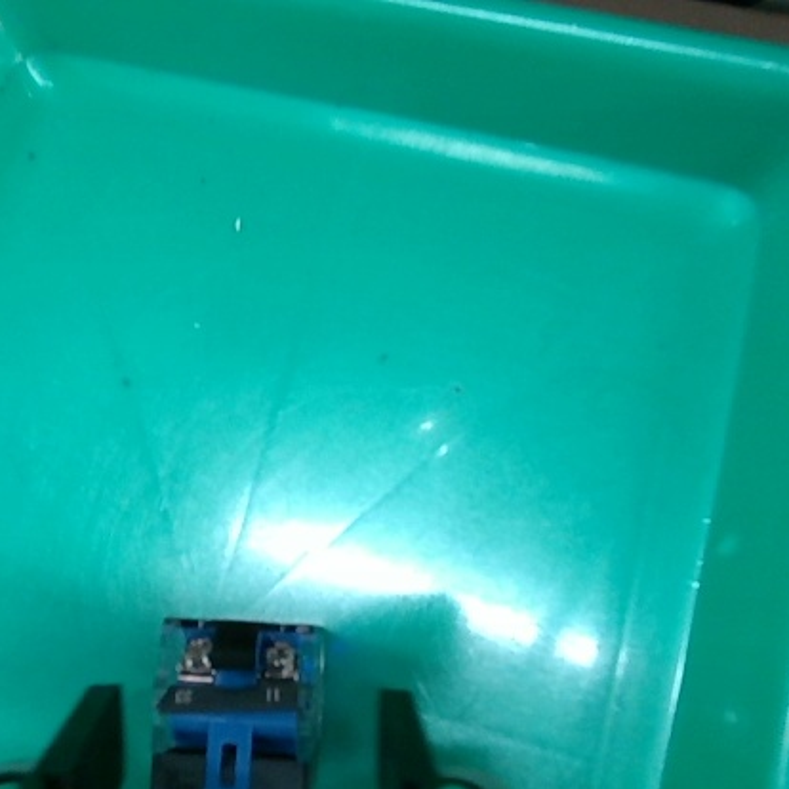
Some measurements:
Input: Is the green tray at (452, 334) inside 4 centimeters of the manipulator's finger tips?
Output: No
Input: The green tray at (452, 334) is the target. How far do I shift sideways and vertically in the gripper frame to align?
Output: 4.9 centimeters right, 8.8 centimeters up
